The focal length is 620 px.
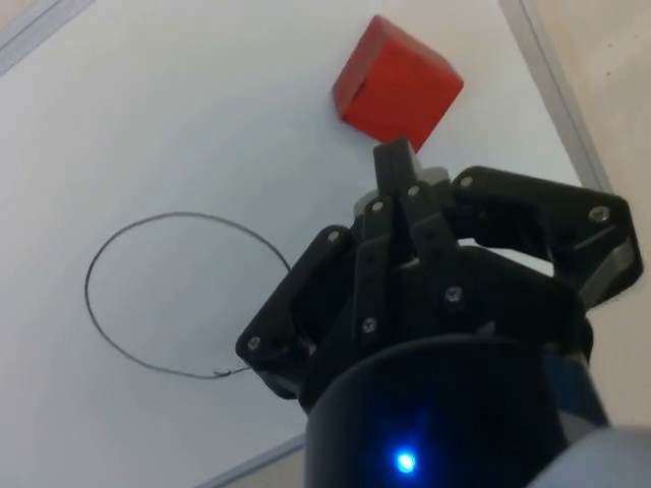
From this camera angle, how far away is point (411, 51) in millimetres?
317

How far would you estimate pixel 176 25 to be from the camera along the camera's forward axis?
34.8 cm

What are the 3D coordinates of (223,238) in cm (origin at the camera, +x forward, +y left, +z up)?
(43.1, 7.3, 1.1)

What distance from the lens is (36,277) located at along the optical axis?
1.448ft

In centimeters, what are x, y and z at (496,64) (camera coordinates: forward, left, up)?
(37.1, -10.1, 11.3)

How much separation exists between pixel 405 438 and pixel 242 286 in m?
0.357

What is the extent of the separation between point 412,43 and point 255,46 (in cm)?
8.9

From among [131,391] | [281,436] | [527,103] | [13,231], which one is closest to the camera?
[527,103]

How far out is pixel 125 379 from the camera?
0.505m

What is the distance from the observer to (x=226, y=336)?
0.483m

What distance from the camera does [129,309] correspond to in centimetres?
46.3

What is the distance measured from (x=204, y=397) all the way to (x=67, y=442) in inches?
5.29

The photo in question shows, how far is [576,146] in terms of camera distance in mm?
409

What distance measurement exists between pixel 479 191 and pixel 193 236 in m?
0.285

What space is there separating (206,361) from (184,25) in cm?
26.2

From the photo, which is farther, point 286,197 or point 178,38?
point 286,197

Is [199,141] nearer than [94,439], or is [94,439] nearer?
[199,141]

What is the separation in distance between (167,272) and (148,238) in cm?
3.1

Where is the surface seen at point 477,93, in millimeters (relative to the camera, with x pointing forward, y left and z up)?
(380, -92, 99)

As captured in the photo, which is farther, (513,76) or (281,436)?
(281,436)

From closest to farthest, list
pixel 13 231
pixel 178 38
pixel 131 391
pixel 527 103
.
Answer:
pixel 178 38
pixel 527 103
pixel 13 231
pixel 131 391

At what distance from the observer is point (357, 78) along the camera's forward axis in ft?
1.094

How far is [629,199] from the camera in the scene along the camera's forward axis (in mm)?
436
